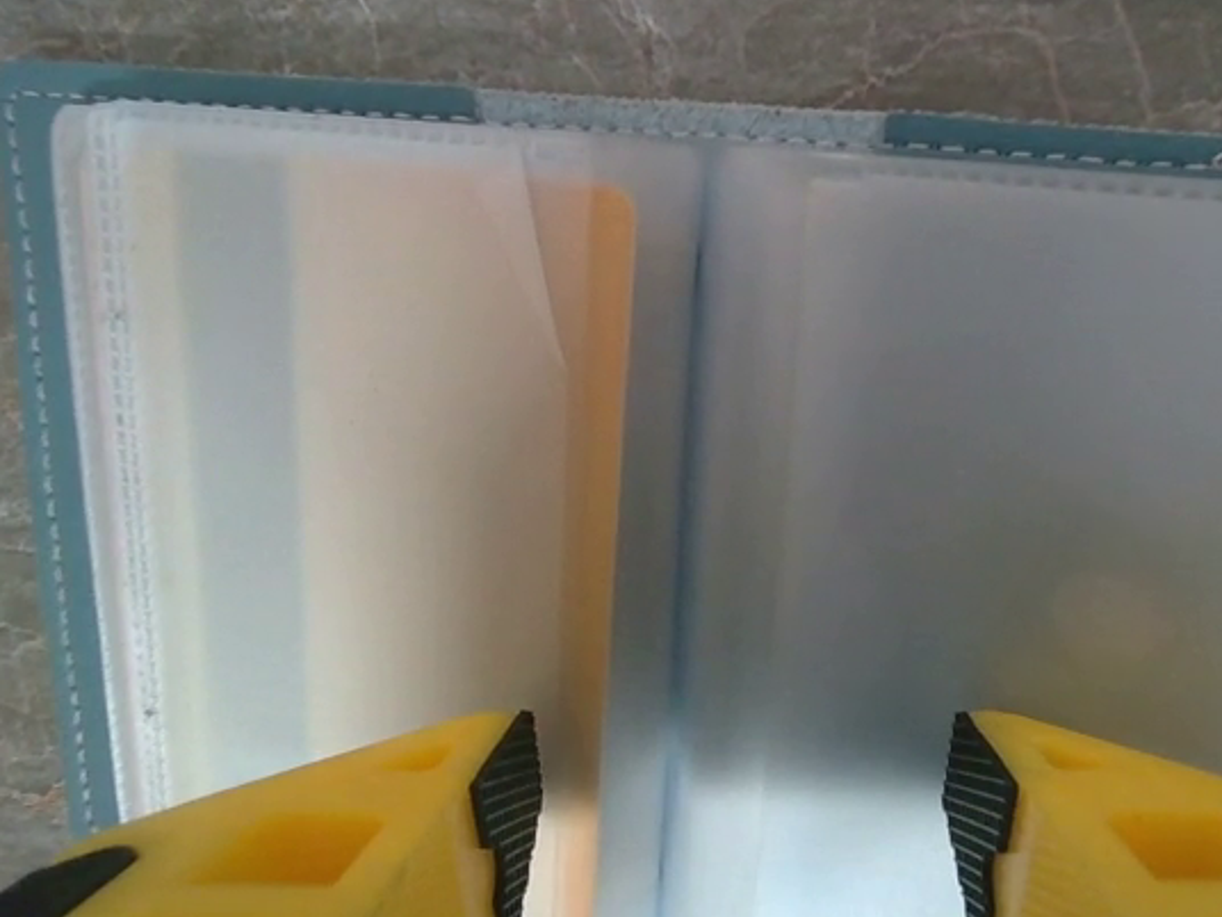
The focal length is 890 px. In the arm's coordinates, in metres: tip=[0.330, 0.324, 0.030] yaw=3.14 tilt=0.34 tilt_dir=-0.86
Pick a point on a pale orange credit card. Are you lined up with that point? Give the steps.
Pale orange credit card: at (436, 448)
Spot straight below the gripper: (748, 738)
Error right in the image ≈ -0.032 m
Error up in the image ≈ 0.032 m
Image right, in the arm's axes = (cos(yaw), sin(yaw)) = (cos(3.14), sin(3.14)) = (-1.000, 0.002)
Image up, in the arm's axes = (-sin(yaw), cos(yaw)) = (-0.002, -1.000)
Move = error right × image right + error up × image up = -0.032 × (-1.000, 0.002) + 0.032 × (-0.002, -1.000) = (0.032, -0.032) m
Target = tip + move = (0.330, 0.324) + (0.032, -0.032) = (0.362, 0.292) m
Length of the move = √(0.032² + (-0.032)²) = 0.045 m
Lined up (within 0.02 m)? 0.045 ≥ 0.02, so no
